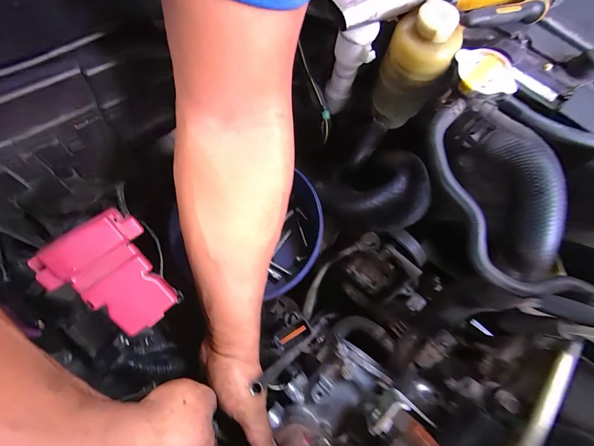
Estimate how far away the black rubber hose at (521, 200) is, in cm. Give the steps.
Edge pixels: (471, 111), (548, 276)
Actual size: about 17.4 cm
Apparent size = sqrt((548 - 471)^2 + (276 - 111)^2) = 182 px
Focal length: about 270 px
Distance = focal length * actual size / apparent size = 270 * 17.4 / 182 = 25.8 cm
